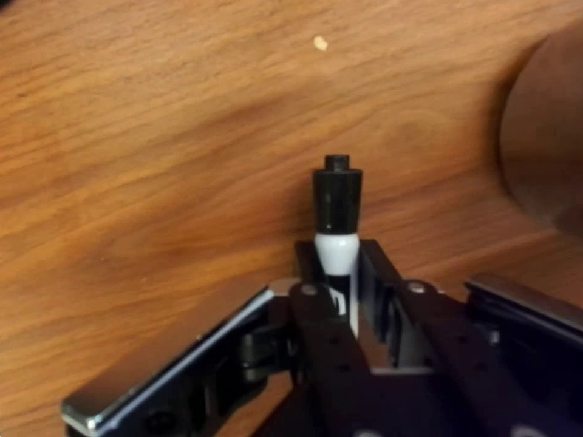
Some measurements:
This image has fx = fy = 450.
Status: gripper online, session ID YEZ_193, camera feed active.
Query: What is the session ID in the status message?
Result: YEZ_193
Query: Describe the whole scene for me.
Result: A dark mechanical gripper reaches in from the bottom of the view, with its fingers on either side of a black and white marker. Beneath is a wood-grain surface with a small pale speck near the top. A brown rounded object is partly visible at the right edge.
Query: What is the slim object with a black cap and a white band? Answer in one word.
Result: Marker
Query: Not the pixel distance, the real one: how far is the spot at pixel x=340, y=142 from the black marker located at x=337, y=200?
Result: About 35 millimeters.
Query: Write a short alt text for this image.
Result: A robot gripper closes around a black and white marker above a wooden surface.
